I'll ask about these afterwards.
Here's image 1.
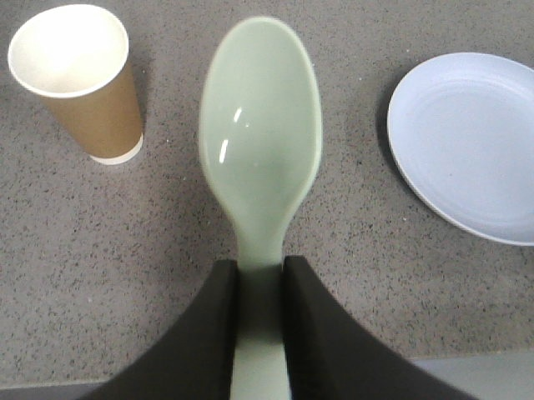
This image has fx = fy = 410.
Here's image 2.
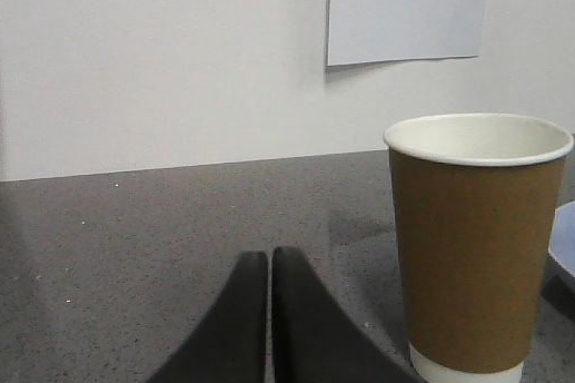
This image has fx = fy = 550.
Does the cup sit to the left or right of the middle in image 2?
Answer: right
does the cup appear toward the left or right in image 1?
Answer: left
